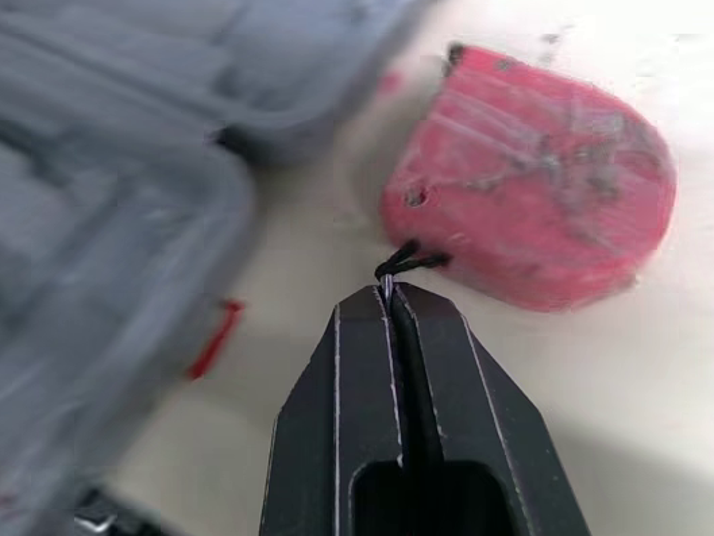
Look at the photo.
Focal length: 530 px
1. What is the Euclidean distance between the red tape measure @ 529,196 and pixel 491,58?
About 1.5 in apart.
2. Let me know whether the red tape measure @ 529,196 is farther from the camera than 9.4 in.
No
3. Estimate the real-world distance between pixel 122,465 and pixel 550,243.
I'd say 3.7 in.
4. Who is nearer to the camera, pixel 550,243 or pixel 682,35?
Pixel 550,243 is nearer.
